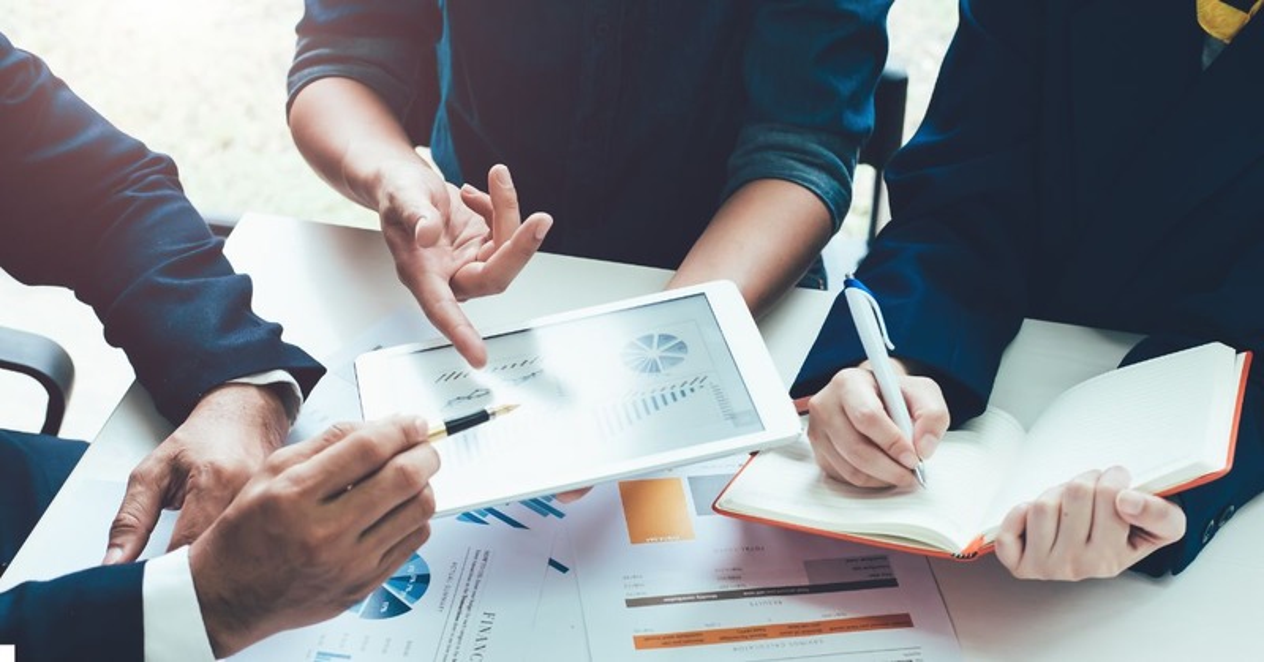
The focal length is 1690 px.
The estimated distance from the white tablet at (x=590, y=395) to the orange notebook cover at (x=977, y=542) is two hundred sixteen millimetres.
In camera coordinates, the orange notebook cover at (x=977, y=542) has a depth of eight hundred thirty-one millimetres.
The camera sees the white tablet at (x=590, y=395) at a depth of nine hundred three millimetres.
